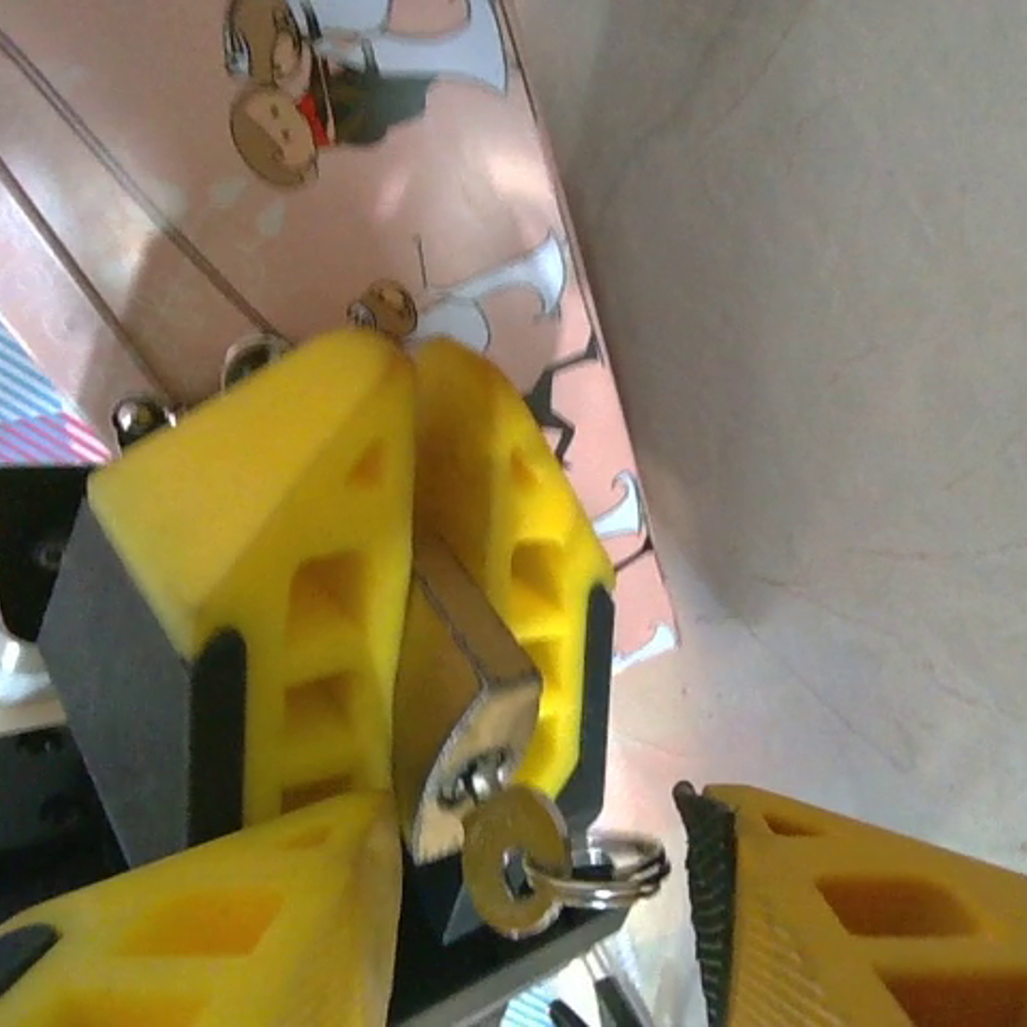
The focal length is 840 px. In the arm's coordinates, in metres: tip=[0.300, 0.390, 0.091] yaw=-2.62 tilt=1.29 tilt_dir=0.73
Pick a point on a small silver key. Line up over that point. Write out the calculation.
Small silver key: pixel (516, 863)
Where the gripper would land: (544, 833)
Gap right in the image ≈ -0.002 m
Gap up in the image ≈ -0.008 m
Image right, in the arm's axes = (cos(yaw), sin(yaw)) = (cos(-2.62), sin(-2.62)) = (-0.867, -0.498)
Image up, in the arm's axes = (-sin(yaw), cos(yaw)) = (0.498, -0.867)
Move = gap right × image right + gap up × image up = -0.002 × (-0.867, -0.498) + (-0.008) × (0.498, -0.867) = (-0.002, 0.008) m
Goal = tip + move = (0.300, 0.390) + (-0.002, 0.008) = (0.298, 0.398) m
Length of the move = √((-0.002)² + 0.008²) = 0.008 m
Lined up to begin with (within 0.02 m)? 0.008 < 0.02, so yes
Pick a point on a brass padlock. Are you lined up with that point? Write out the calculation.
Brass padlock: pixel (461, 690)
Where the gripper would land: (544, 833)
Gap right in the image ≈ -0.009 m
Gap up in the image ≈ 0.016 m
Image right, in the arm's axes = (cos(yaw), sin(yaw)) = (cos(-2.62), sin(-2.62)) = (-0.867, -0.498)
Image up, in the arm's axes = (-sin(yaw), cos(yaw)) = (0.498, -0.867)
Move = gap right × image right + gap up × image up = -0.009 × (-0.867, -0.498) + 0.016 × (0.498, -0.867) = (0.016, -0.009) m
Goal = tip + move = (0.300, 0.390) + (0.016, -0.009) = (0.316, 0.381) m
Length of the move = √(0.016² + (-0.009)²) = 0.018 m
Lined up (within 0.02 m)? 0.018 < 0.02, so yes
